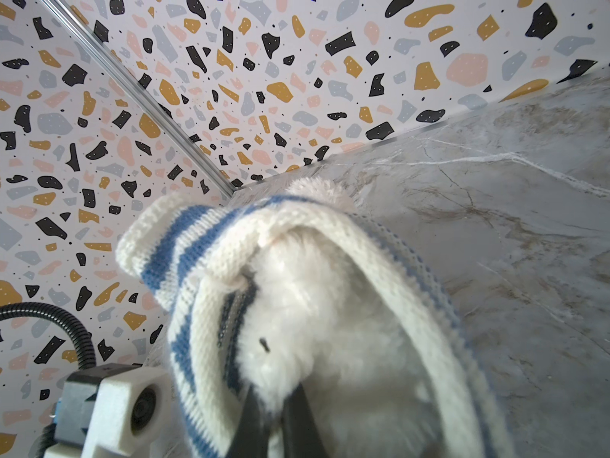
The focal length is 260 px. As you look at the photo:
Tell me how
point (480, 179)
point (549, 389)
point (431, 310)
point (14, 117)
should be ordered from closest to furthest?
point (431, 310) → point (549, 389) → point (480, 179) → point (14, 117)

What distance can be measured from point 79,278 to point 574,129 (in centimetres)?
91.9

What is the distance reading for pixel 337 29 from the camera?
476 millimetres

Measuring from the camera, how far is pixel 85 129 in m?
0.58

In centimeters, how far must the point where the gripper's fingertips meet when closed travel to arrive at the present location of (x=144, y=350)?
72.4

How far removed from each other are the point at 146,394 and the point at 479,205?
1.388 feet

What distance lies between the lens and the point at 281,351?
0.261 feet

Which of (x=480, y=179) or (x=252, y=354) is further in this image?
(x=480, y=179)

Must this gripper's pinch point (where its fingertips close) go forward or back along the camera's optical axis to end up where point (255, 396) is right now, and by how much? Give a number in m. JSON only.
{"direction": "back", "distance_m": 0.020}

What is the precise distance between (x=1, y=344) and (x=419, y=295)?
74.5 cm

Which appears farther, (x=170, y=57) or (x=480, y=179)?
(x=170, y=57)

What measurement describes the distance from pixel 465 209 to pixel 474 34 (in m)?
0.27

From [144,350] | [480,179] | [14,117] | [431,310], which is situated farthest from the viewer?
[144,350]

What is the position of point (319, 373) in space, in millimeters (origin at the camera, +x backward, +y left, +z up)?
(-85, -4, -44)

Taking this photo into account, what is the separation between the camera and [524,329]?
0.927 feet

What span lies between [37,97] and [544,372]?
37.10 inches

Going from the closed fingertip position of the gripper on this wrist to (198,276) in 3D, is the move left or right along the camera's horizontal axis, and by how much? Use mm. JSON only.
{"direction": "left", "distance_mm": 24}

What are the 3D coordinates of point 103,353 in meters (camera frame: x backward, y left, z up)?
(-0.566, 0.483, -0.279)

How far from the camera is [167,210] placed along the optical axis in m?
0.10

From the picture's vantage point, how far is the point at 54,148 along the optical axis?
1.736ft

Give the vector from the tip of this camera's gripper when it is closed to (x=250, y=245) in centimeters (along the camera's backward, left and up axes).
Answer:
(1.2, 0.6, 4.4)

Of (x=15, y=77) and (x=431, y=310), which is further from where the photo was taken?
(x=15, y=77)

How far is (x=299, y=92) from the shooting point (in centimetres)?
58.3

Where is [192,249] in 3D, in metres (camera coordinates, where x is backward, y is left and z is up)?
(-0.089, 0.041, -0.007)

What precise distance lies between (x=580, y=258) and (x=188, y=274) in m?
0.38

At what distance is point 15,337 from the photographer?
45.3cm

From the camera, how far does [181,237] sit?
0.303ft
